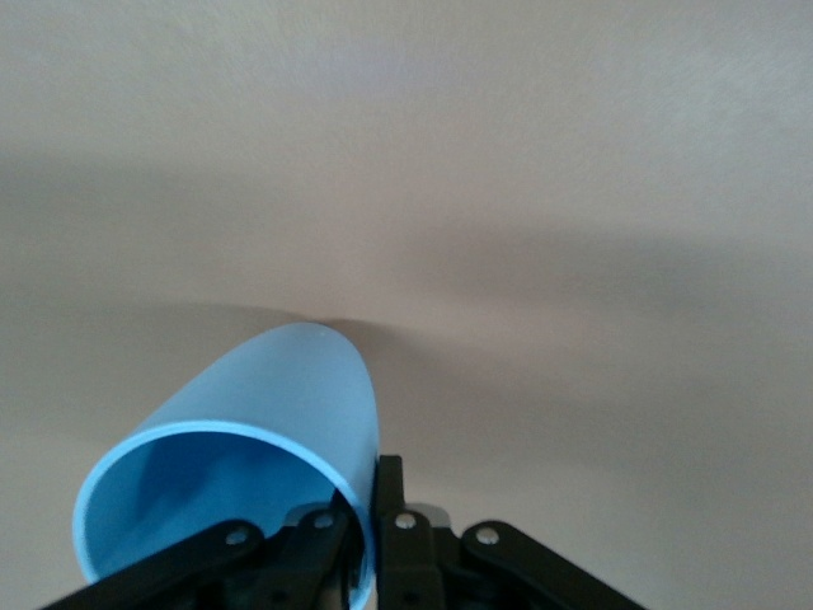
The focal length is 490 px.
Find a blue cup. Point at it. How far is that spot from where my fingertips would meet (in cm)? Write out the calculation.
Where the fingertips would meet: at (377, 486), depth ≈ 16.4 cm
Blue cup: at (272, 431), depth ≈ 11.9 cm
Ahead = object depth − fingertip depth = 11.9 − 16.4 = -4.5 cm
Right of the fingertips ≈ -2.2 cm
Down from the fingertips ≈ -3.0 cm
Distance = √(ahead² + right² + down²) = √((-4.5)² + (-2.2)² + (-3.0)²) = 5.8 cm
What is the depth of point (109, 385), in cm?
25.0
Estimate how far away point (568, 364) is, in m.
0.240
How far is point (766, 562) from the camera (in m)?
0.280
